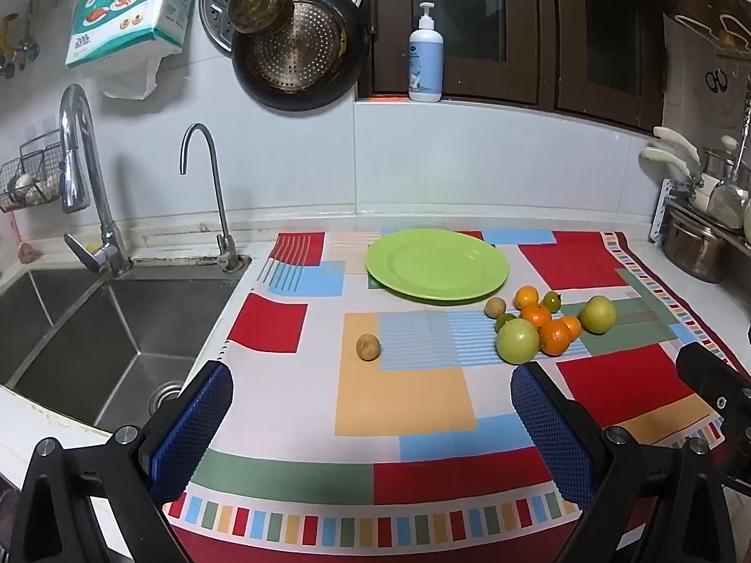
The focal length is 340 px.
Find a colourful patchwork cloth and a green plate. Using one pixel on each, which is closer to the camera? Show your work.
Colourful patchwork cloth: pixel (395, 473), depth ≈ 23.2 cm
Green plate: pixel (437, 265), depth ≈ 51.7 cm
Compare the depths: 23.2 < 51.7
Answer: colourful patchwork cloth
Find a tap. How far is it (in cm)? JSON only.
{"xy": [99, 260], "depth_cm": 47.5}
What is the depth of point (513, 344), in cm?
32.1
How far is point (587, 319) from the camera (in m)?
0.359
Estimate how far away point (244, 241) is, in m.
0.616
